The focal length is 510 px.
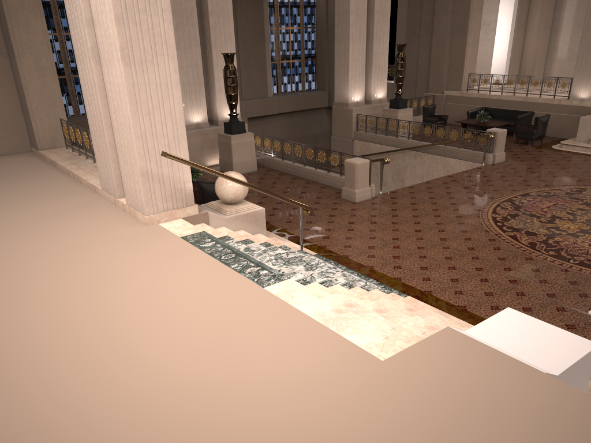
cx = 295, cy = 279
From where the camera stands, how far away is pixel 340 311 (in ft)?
14.5

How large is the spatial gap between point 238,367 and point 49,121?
30.4 ft

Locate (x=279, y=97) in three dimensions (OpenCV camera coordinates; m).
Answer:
(-0.72, -7.93, 22.14)

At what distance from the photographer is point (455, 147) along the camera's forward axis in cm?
1371

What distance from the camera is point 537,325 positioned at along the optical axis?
4.41 m

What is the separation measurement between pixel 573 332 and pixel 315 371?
370 cm

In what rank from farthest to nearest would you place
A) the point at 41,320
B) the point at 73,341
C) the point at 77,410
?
the point at 41,320 > the point at 73,341 > the point at 77,410

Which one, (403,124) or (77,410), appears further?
(403,124)

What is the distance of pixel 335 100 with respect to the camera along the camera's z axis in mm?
16768

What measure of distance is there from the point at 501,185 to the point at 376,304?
299 inches

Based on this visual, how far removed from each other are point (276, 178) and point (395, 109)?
567 centimetres

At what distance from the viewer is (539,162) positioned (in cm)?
1299

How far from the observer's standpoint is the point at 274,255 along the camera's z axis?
6268 millimetres

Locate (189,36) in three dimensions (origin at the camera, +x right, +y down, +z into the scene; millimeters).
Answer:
(-2622, -5992, 12520)

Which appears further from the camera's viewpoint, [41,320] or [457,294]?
[457,294]

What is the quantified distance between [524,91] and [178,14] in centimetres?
1318

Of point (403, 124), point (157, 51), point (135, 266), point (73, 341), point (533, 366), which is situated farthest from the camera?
point (403, 124)

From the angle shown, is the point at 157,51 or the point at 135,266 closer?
the point at 135,266

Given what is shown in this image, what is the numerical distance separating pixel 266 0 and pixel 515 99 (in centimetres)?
1073

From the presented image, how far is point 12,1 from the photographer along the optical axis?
31.5 ft

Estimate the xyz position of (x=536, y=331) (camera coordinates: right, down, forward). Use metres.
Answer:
(2.05, 0.44, 4.32)

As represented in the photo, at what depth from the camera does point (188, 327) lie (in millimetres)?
4247

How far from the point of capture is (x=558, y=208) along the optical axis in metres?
9.74
